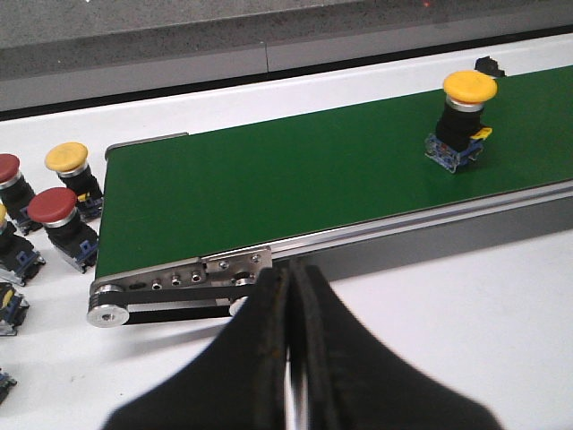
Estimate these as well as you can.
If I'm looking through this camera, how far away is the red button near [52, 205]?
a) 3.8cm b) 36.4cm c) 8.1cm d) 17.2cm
b
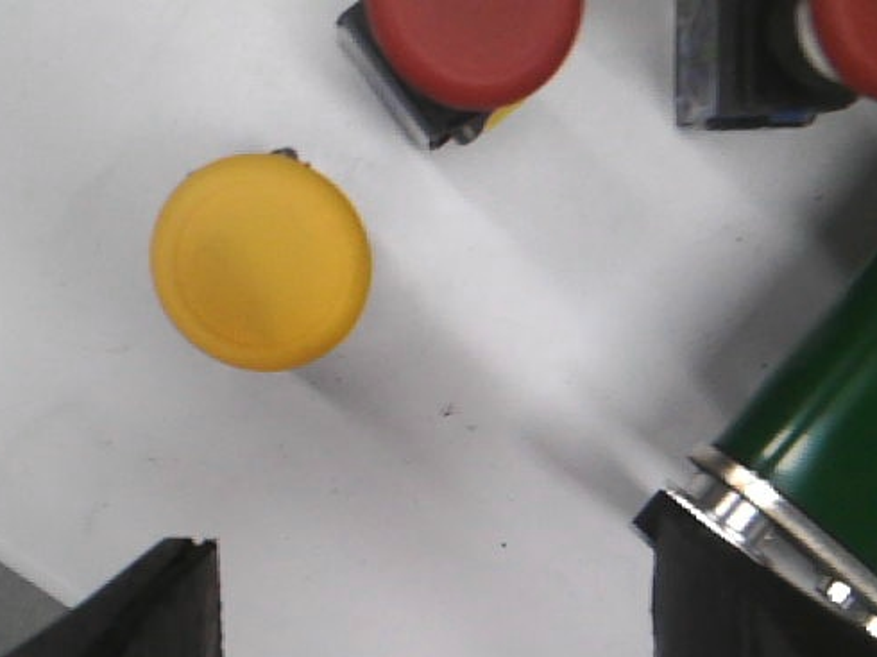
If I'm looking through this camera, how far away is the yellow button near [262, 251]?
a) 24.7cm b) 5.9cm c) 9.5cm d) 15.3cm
d
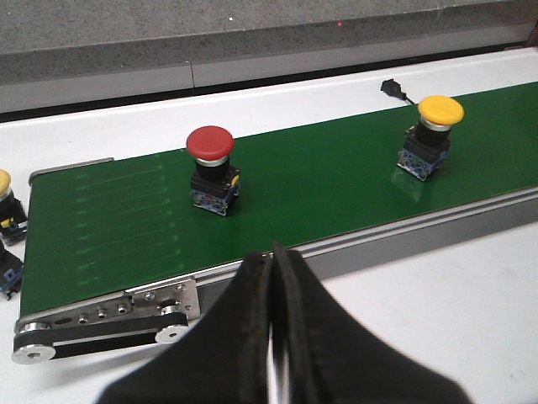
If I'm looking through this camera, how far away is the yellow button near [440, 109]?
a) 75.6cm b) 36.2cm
b
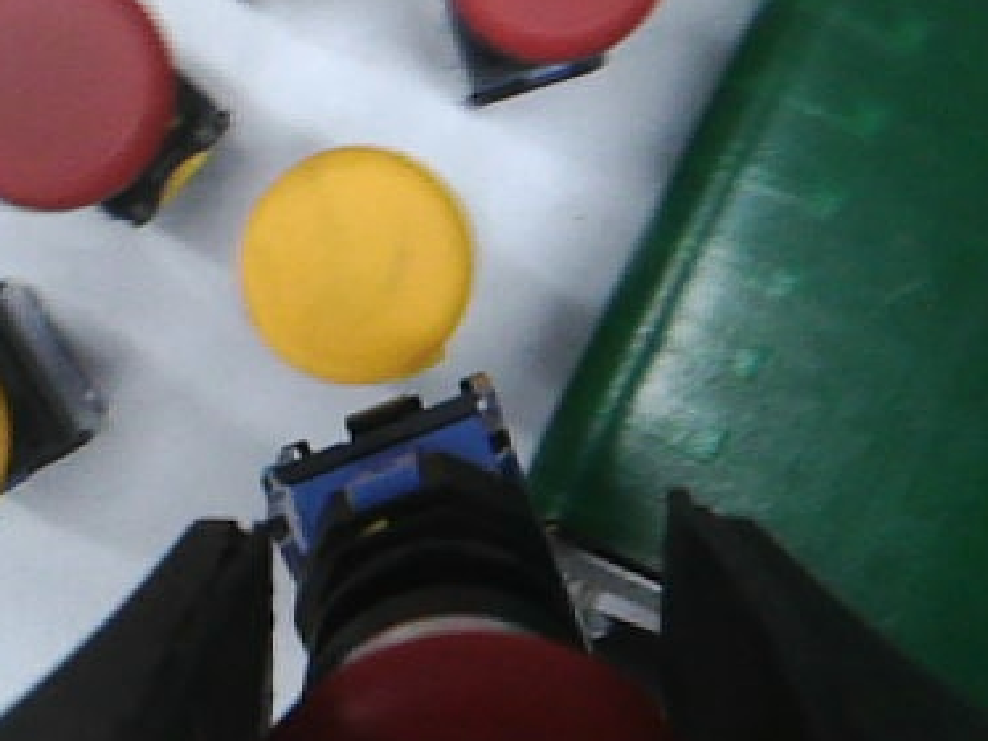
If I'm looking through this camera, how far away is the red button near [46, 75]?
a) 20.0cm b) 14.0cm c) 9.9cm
a
